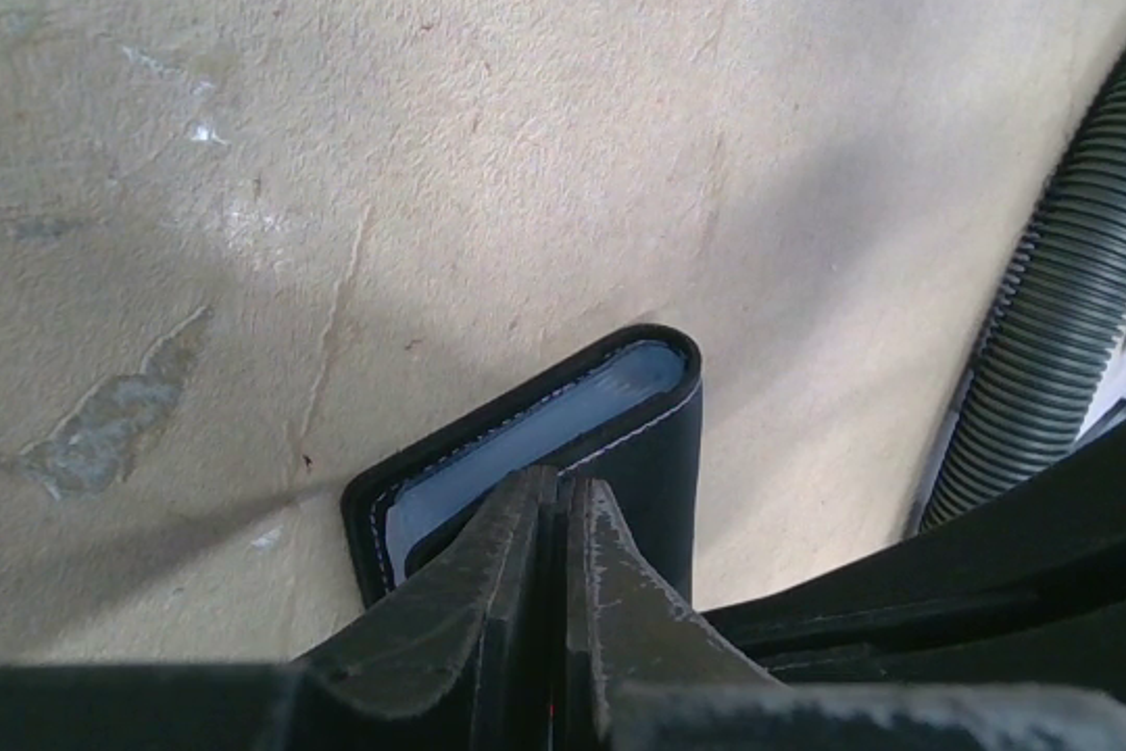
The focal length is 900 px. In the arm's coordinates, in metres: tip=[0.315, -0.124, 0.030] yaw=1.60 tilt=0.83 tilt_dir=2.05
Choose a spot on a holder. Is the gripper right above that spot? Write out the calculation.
Holder: at (657, 464)
Going straight down, the gripper lands at: (480, 436)
Offset right in the picture ≈ 0.028 m
Offset up in the picture ≈ -0.010 m
Picture right, in the arm's axes = (cos(yaw), sin(yaw)) = (cos(1.60), sin(1.60)) = (-0.029, 1.000)
Picture up, in the arm's axes = (-sin(yaw), cos(yaw)) = (-1.000, -0.029)
Move = offset right * picture right + offset up * picture up = 0.028 * (-0.029, 1.000) + (-0.010) * (-1.000, -0.029) = (0.009, 0.028) m
New position = tip + move = (0.315, -0.124) + (0.009, 0.028) = (0.324, -0.096) m
Length of the move = sqrt(0.009^2 + 0.028^2) = 0.029 m
Lined up (within 0.02 m)? 0.029 >= 0.02, so no
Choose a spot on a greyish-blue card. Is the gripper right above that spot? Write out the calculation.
Greyish-blue card: at (543, 437)
Going straight down, the gripper lands at: (480, 436)
Offset right in the picture ≈ 0.010 m
Offset up in the picture ≈ -0.001 m
Picture right, in the arm's axes = (cos(yaw), sin(yaw)) = (cos(1.60), sin(1.60)) = (-0.029, 1.000)
Picture up, in the arm's axes = (-sin(yaw), cos(yaw)) = (-1.000, -0.029)
Move = offset right * picture right + offset up * picture up = 0.010 * (-0.029, 1.000) + (-0.001) * (-1.000, -0.029) = (0.001, 0.010) m
New position = tip + move = (0.315, -0.124) + (0.001, 0.010) = (0.316, -0.114) m
Length of the move = sqrt(0.001^2 + 0.010^2) = 0.010 m
Lined up (within 0.02 m)? 0.010 < 0.02, so yes
